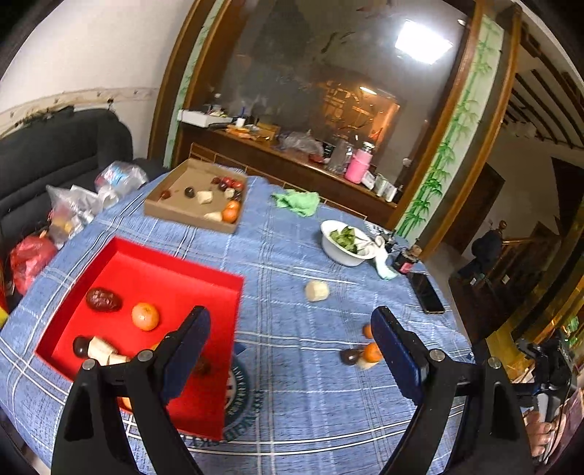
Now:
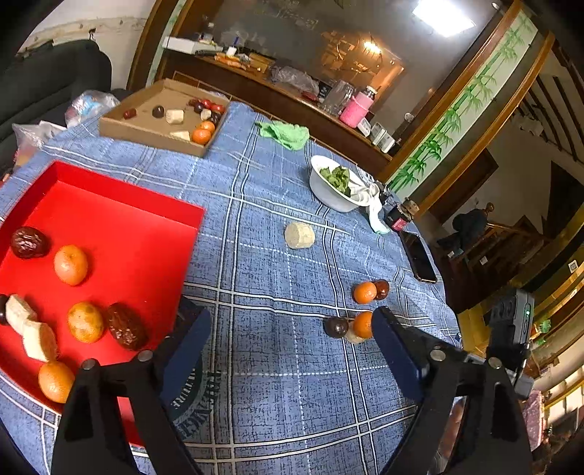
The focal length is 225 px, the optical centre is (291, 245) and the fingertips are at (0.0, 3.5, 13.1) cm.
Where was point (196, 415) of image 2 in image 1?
[245, 421]
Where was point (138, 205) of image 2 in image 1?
[190, 275]
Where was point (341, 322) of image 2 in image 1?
[354, 352]
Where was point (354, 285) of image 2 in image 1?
[365, 324]
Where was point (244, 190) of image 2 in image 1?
[270, 258]
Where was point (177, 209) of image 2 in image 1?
[221, 278]
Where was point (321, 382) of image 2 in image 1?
[340, 398]
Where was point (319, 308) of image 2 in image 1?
[336, 344]
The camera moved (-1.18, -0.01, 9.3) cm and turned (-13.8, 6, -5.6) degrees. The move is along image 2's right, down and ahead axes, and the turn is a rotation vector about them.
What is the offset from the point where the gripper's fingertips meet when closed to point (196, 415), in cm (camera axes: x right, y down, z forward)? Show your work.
Same point in image 1: (245, 421)
Lens distortion: noticeable, but triangulation still works here
With the camera's turn undone = (245, 421) rotated by (13.8, -6, 5.6) degrees = (215, 344)
Parallax in y = 344 − 415 = -71 px
Pixels from centre = 344 − 245 = 99 px
Depth = (focal length × move down − pixels from centre × move ahead) ÷ parallax = (225 × (-0.01) − 99 × 9.3) ÷ (-71) = (-2.25 − 920.7) ÷ (-71) = -922.95 ÷ (-71) = 13.0 cm
Right of the camera ≈ -7.6 cm
Down from the camera ≈ 13.6 cm
Offset = (right, down, depth) − fingertips = (-7.6, 13.6, 13.0) − (0.0, 3.5, 13.1) = (-7.6, 10.1, -0.1) cm
Is that point where the fingertips would close? no
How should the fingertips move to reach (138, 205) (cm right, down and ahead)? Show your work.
Same point in image 1: (190, 275)
Lens distortion: too large to triangulate
Depth by eye ≈ 21.7 cm
Right of the camera ≈ -18.0 cm
Down from the camera ≈ -4.8 cm
Offset = (right, down, depth) − fingertips = (-18.0, -4.8, 21.7) − (0.0, 3.5, 13.1) = (-18.0, -8.3, 8.6) cm
Is that point where the fingertips would close? no
